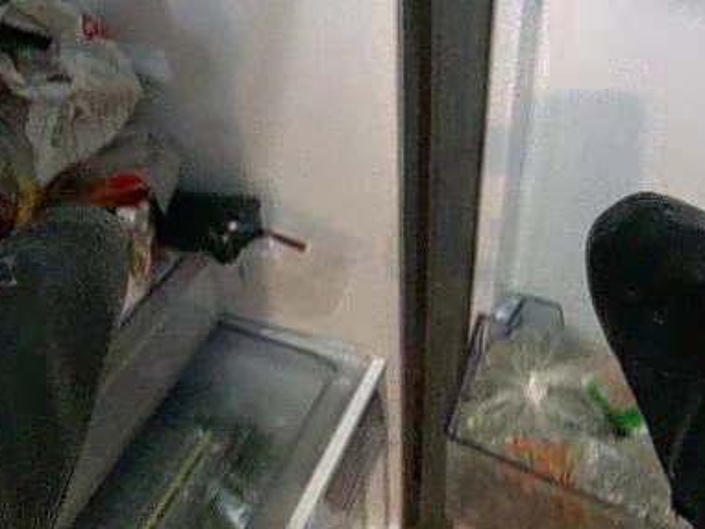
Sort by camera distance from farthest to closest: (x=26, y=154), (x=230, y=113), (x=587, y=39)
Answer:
(x=230, y=113)
(x=26, y=154)
(x=587, y=39)

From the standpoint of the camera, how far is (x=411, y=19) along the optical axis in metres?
0.389

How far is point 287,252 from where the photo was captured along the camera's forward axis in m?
0.541

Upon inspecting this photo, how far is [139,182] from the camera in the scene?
0.443 m

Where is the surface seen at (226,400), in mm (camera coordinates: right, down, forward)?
(-95, 102, 577)

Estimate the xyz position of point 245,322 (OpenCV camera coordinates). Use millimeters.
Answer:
(-87, 46, 614)

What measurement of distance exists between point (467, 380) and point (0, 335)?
1.303ft

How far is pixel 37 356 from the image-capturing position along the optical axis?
0.223ft

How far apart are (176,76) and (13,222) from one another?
0.131 metres

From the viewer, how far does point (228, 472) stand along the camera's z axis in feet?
1.765

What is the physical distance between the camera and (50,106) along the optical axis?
1.291 ft

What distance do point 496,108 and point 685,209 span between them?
29.9cm

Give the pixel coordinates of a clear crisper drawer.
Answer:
(258, 483)

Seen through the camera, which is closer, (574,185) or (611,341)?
(611,341)

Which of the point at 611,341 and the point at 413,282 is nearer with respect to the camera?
the point at 611,341

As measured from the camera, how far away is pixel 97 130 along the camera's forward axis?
425 mm

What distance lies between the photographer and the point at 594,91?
36.4 centimetres

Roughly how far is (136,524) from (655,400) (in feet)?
1.563
